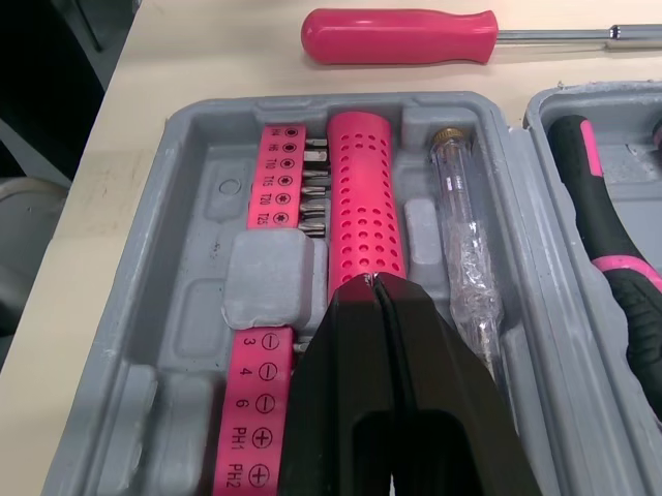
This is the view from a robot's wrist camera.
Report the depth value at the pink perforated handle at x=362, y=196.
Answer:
Roughly 0.124 m from the viewpoint.
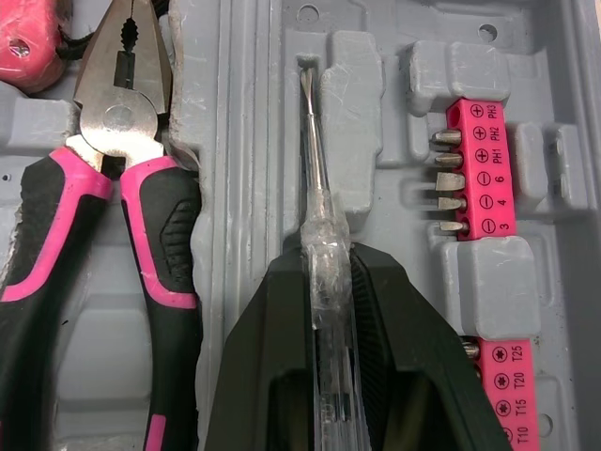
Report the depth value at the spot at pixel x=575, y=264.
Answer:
Roughly 0.125 m from the viewpoint.
